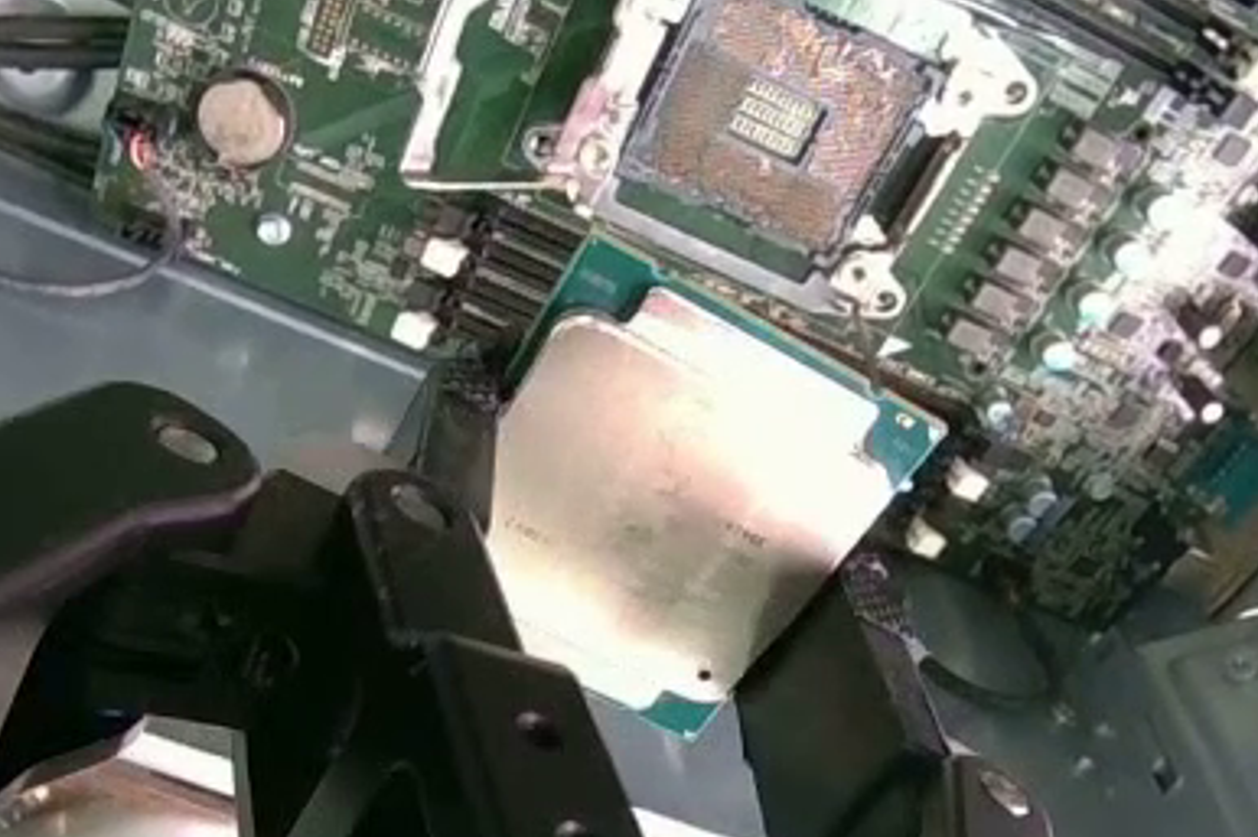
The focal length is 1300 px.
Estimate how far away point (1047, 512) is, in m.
0.356
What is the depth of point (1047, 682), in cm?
34.2
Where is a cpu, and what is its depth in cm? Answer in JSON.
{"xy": [708, 519], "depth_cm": 15.0}
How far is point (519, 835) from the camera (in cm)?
7.9
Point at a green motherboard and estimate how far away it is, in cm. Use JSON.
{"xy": [1083, 242], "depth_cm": 31.3}
